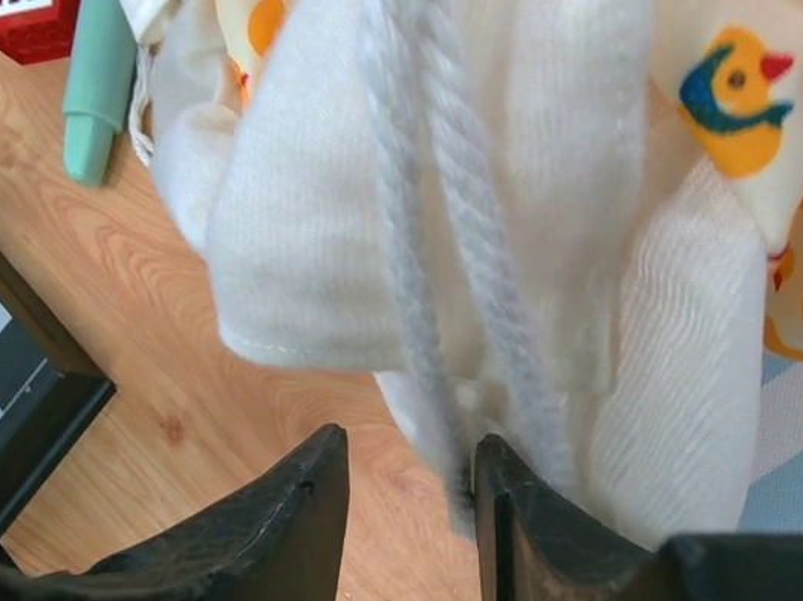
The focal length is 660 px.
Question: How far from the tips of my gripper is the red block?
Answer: 39.9 cm

